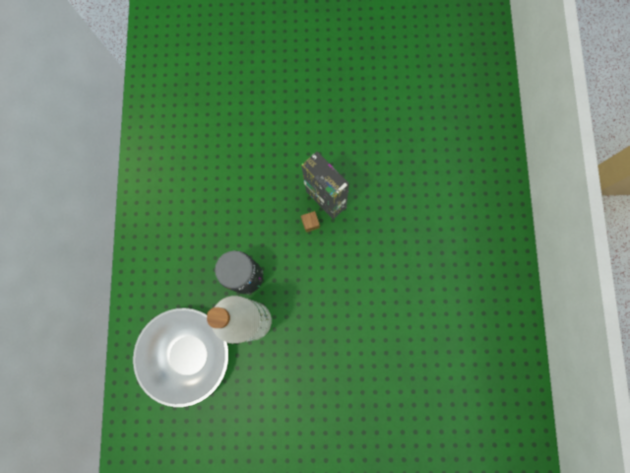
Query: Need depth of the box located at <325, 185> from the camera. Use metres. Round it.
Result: Approx. 0.83 m
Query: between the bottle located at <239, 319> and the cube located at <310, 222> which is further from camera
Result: The cube
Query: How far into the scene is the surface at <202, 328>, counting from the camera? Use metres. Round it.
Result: Approx. 0.95 m
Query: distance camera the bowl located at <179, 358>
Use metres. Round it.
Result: Approx. 0.95 m
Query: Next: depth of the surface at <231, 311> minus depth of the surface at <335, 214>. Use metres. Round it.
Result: Approx. -0.26 m
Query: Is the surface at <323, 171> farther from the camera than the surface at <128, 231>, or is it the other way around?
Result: The surface at <128, 231>
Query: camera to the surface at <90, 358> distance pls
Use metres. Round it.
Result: Approx. 1.56 m
